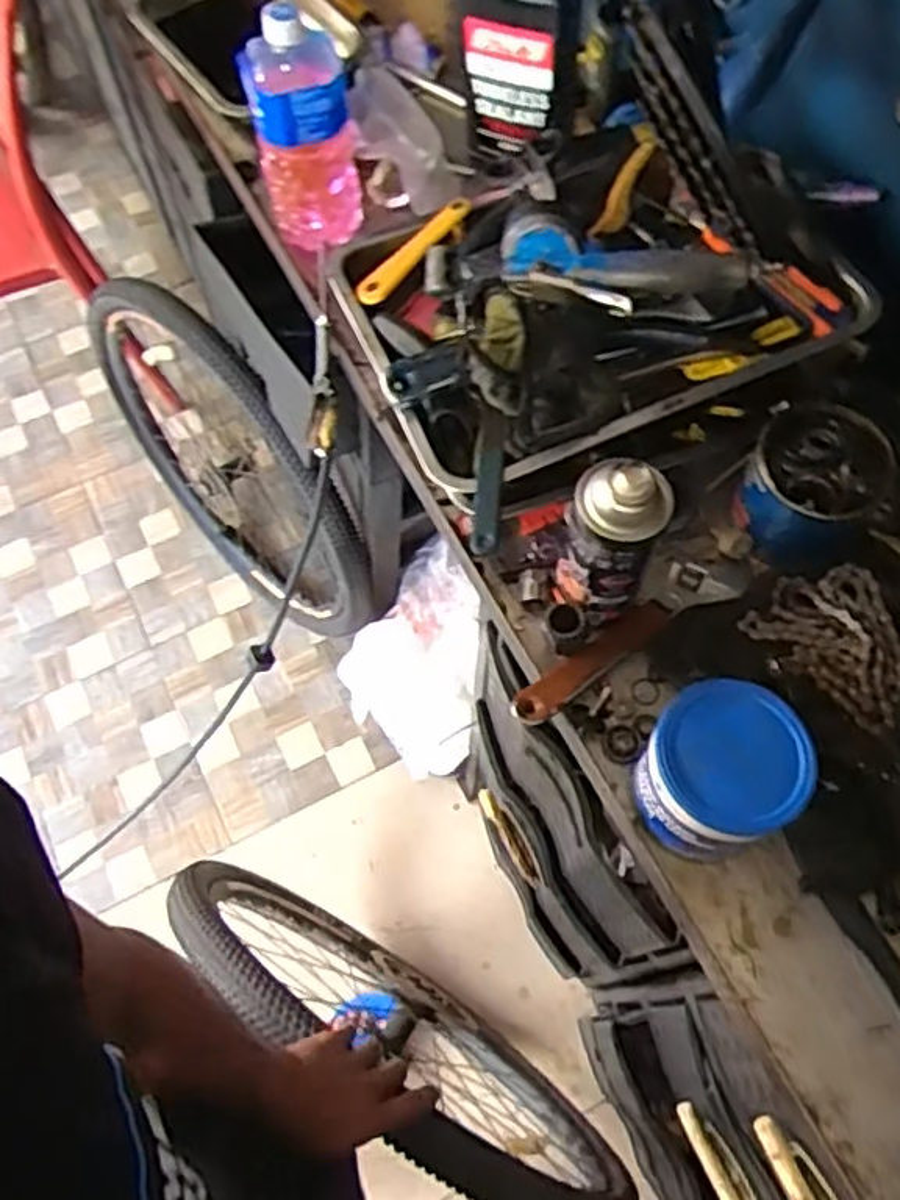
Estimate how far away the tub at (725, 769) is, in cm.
62.8
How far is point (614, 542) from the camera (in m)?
0.62
